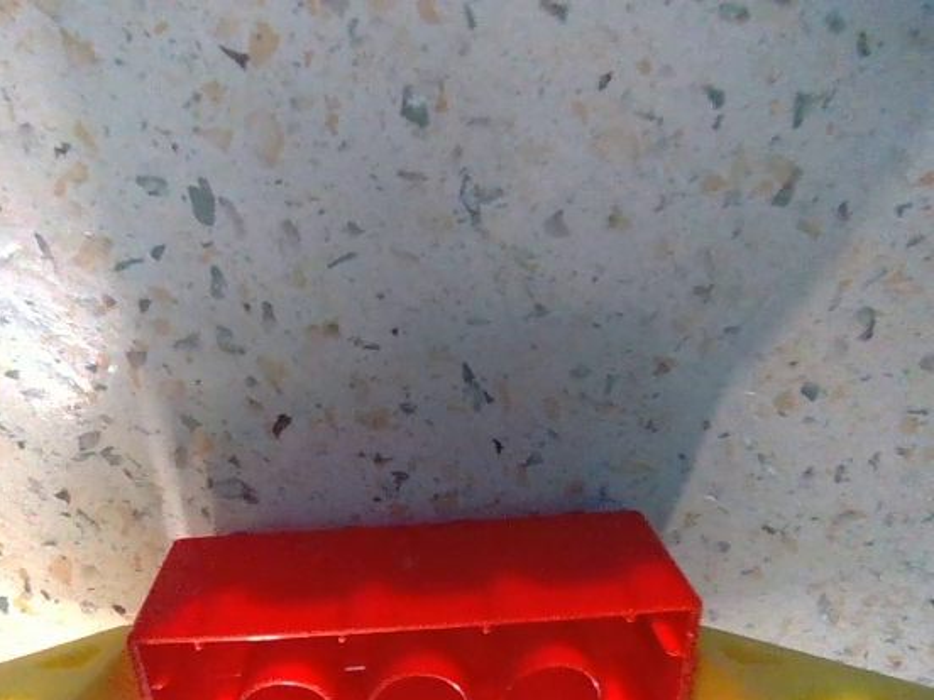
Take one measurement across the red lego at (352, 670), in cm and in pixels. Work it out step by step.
Real span ≈ 6.4 cm
Edges: (143, 683), (693, 649)
Span in the image = √((693 - 143)² + (683 - 649)²) = 551 px
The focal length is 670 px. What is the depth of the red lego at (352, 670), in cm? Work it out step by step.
Depth = focal length · real span / span in the image = 670 · 6.4 / 551 = 7.8 cm
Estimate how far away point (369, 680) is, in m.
0.081
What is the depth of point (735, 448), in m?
0.092
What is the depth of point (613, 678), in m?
0.088
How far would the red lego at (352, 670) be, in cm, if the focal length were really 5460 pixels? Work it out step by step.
Depth = focal length · real span / span in the image = 5460 · 6.4 / 551 = 63.4 cm
